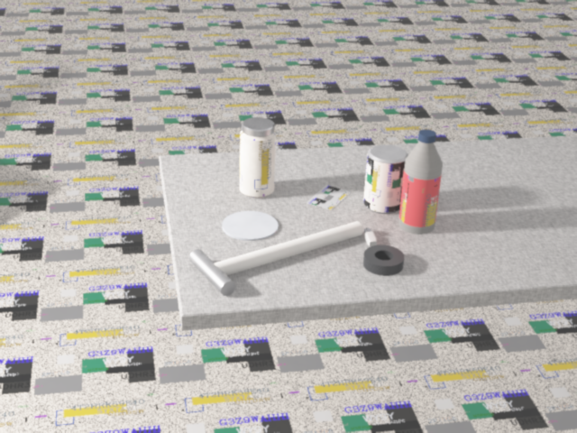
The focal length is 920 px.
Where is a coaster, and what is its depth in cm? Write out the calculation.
Pixel: (250, 225)
Endpoints: (222, 225), (277, 225)
Size in pixels = 277 − 222 = 55 px
True size ≈ 9.8 cm
Distance = focal length × true size / size in pixels = 920 × 9.8 / 55 = 163.9 cm
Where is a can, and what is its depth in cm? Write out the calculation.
Pixel: (384, 179)
Endpoints: (379, 212), (389, 145)
Size in pixels = √((389 − 379)² + (212 − 145)²) = 68 px
True size ≈ 12.4 cm
Distance = focal length × true size / size in pixels = 920 × 12.4 / 68 = 167.8 cm
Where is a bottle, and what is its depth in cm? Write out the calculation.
Pixel: (421, 186)
Endpoints: (416, 234), (427, 129)
Size in pixels = √((427 − 416)² + (234 − 129)²) = 106 px
True size ≈ 19.1 cm
Distance = focal length × true size / size in pixels = 920 × 19.1 / 106 = 165.8 cm
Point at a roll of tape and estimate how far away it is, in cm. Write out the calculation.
Pixel: (380, 265)
Endpoints: (363, 260), (403, 260)
Size in pixels = 403 − 363 = 40 px
True size ≈ 6.6 cm
Distance = focal length × true size / size in pixels = 920 × 6.6 / 40 = 151.8 cm
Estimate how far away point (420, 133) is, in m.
1.583
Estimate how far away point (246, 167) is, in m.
1.713
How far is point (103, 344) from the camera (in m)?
2.628
